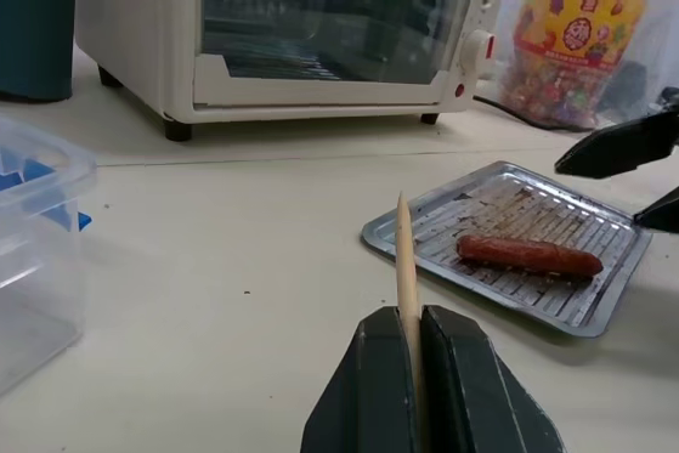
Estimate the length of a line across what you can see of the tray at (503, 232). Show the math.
Actual size ~ 14.2 cm
Edge pixels: (423, 196), (624, 286)
Size in the image = sqrt((624 - 423)**2 + (286 - 196)**2) = 220 px
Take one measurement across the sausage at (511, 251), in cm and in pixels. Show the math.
Actual size ~ 9.0 cm
Edge pixels: (457, 243), (603, 267)
Size in the image = sqrt((603 - 457)**2 + (267 - 243)**2) = 148 px
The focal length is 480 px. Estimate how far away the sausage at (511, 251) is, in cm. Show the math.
Distance = focal length * actual size / size in the image = 480 * 9.0 / 148 = 29.2 cm
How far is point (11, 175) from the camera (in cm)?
17.2
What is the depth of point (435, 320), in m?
0.09
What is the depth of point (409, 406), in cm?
6.5
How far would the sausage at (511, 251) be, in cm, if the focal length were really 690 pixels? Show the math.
Distance = focal length * actual size / size in the image = 690 * 9.0 / 148 = 42.0 cm
